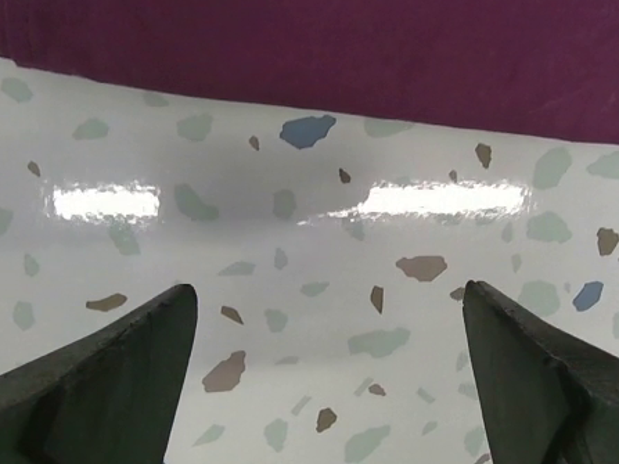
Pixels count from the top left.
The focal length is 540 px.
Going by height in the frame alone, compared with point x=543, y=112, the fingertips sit lower.
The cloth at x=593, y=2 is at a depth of 18.9 centimetres.
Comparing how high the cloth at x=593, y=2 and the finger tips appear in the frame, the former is higher.
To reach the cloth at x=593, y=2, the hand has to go right.
